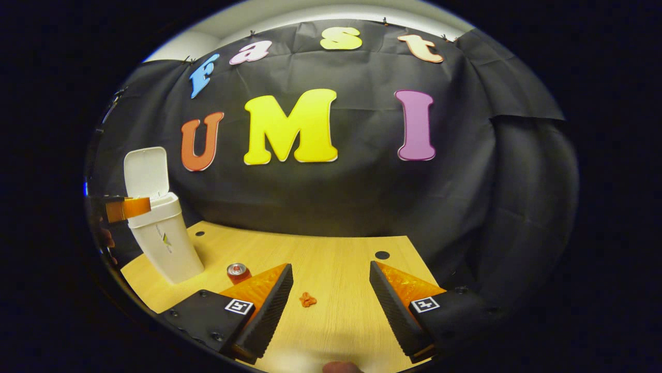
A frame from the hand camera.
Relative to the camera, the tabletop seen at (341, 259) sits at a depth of 521 millimetres.
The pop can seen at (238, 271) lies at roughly 297 millimetres from the camera.
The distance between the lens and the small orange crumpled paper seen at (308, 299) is 335 millimetres.
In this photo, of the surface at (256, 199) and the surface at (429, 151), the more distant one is the surface at (256, 199).
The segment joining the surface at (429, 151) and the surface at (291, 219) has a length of 597 millimetres.
